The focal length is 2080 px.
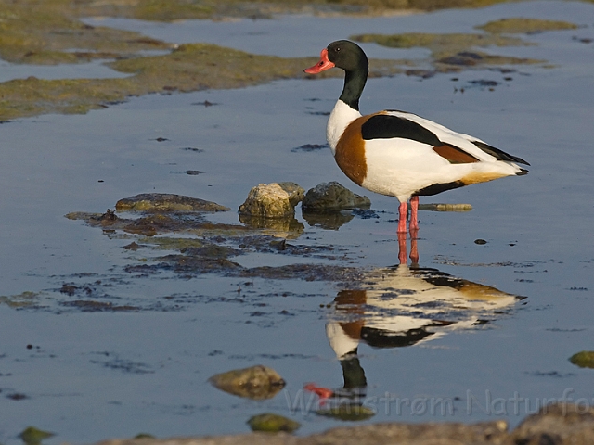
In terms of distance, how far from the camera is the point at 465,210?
64.5ft

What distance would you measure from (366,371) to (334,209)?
790 cm

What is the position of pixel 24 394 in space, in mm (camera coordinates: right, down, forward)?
(-1402, 886, 10711)

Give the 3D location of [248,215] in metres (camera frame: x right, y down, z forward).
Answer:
(-0.44, -0.06, 18.82)

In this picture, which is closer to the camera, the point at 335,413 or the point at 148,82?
the point at 335,413

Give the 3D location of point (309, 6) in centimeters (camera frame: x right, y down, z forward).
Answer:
(31, -540, 5206)

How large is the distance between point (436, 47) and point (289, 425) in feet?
99.8

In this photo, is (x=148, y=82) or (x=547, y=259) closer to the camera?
(x=547, y=259)

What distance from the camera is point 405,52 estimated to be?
39239 mm

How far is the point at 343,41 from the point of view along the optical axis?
20591 millimetres

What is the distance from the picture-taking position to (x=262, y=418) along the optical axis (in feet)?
33.4

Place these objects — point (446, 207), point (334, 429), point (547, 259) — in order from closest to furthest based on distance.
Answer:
1. point (334, 429)
2. point (547, 259)
3. point (446, 207)

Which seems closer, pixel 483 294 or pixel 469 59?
pixel 483 294

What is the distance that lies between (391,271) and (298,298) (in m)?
1.75

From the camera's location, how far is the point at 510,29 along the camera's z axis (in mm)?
46379

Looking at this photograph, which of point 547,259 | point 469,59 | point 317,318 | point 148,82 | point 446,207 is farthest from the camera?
point 469,59

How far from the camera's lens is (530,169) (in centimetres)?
2247

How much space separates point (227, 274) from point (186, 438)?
19.9ft

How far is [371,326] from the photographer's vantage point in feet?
42.7

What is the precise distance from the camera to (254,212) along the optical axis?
18784mm

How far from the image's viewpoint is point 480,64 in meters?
37.0

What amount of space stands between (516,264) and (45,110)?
1186cm

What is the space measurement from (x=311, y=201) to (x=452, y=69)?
16.8 metres
